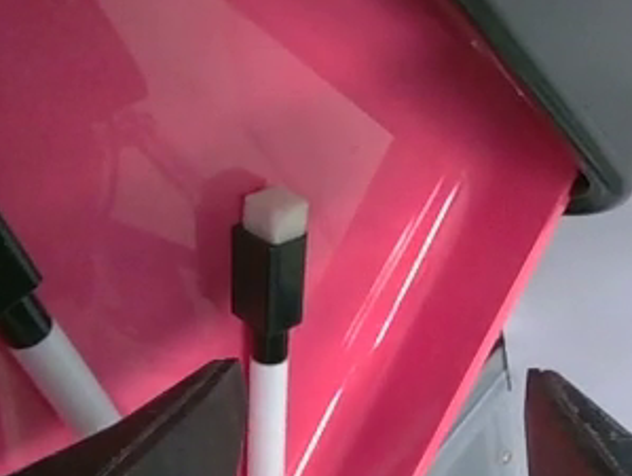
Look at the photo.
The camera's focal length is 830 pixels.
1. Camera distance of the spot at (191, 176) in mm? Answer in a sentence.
That's 166 mm.
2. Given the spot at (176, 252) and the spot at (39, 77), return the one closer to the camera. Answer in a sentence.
The spot at (39, 77) is the nearer one.
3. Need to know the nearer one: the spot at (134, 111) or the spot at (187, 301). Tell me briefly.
The spot at (134, 111), it seems.
